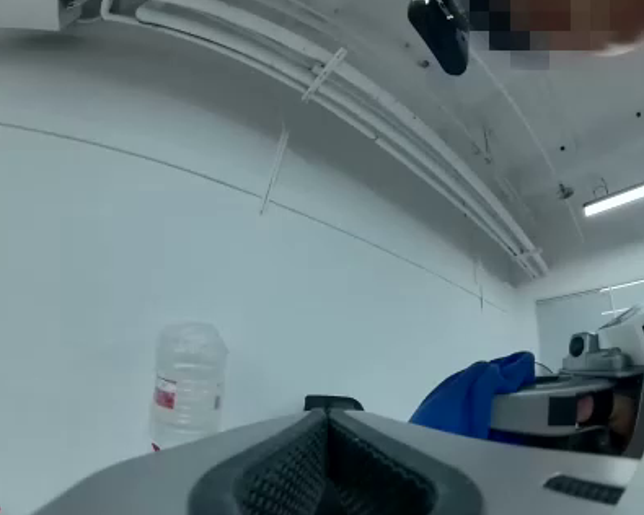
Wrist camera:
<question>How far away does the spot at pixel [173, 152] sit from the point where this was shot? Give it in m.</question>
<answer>1.15m</answer>
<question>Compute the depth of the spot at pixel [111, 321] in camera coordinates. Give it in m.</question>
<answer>0.79m</answer>
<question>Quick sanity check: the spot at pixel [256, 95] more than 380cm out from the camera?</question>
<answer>no</answer>
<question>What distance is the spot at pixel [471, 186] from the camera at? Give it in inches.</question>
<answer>70in</answer>
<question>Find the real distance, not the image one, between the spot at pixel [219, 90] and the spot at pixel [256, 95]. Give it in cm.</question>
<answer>27cm</answer>
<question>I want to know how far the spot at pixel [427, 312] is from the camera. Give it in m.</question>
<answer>1.81m</answer>
